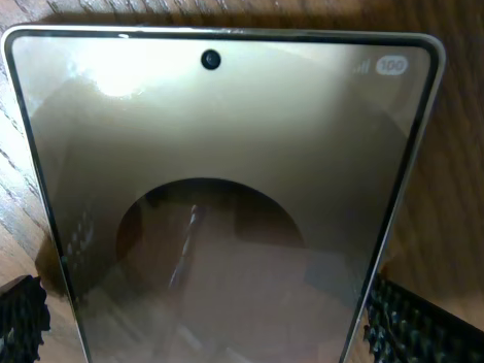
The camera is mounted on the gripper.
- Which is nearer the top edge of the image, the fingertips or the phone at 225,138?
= The phone at 225,138
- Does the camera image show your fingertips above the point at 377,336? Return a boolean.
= True
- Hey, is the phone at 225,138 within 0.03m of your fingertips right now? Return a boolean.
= False
